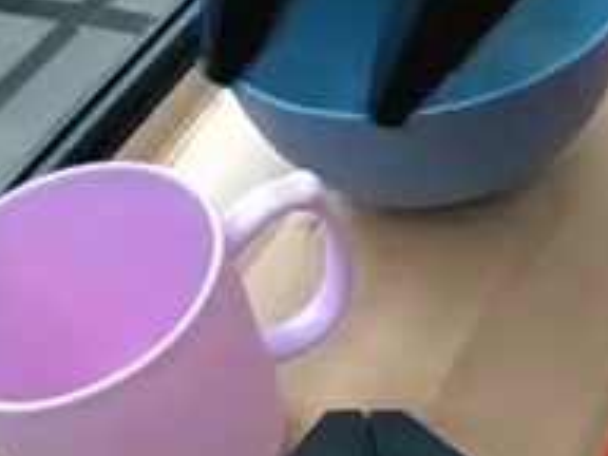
The spot at (467, 235) and the spot at (213, 1): which of them is farther from the lens? Answer: spot at (467, 235)
How far off is the spot at (4, 58) from whoever took this picture? Measure in cm. No need to be exact. Number only. Answer: 234
Would you say the spot at (463, 286) lies more than 20 cm from where the camera is? Return a boolean. Answer: true
What's the distance from my viewpoint to the spot at (596, 321)? Measure in cm. No need to be exact. Number only. Answer: 33
How much distance separates the camera from the spot at (365, 448)? Measure in cm. No need to be exact. Number only. Answer: 9
